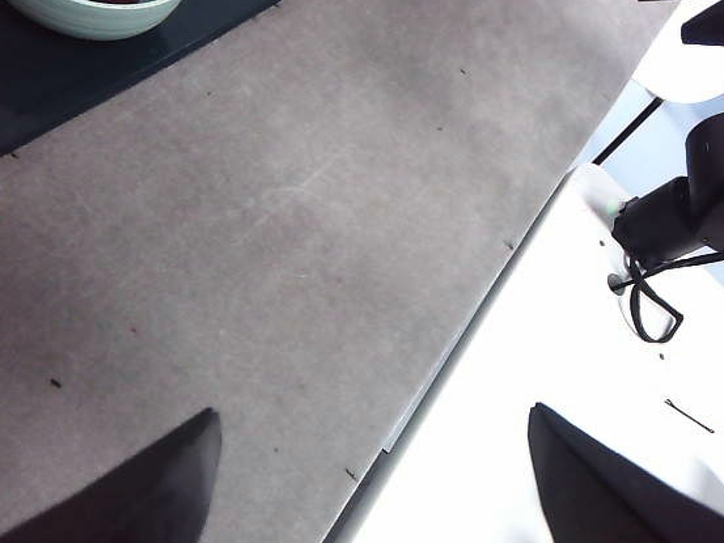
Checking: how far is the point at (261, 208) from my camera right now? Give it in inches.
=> 14.5
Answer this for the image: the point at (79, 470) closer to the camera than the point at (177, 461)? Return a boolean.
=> false
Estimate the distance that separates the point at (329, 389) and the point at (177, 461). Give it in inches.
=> 9.8
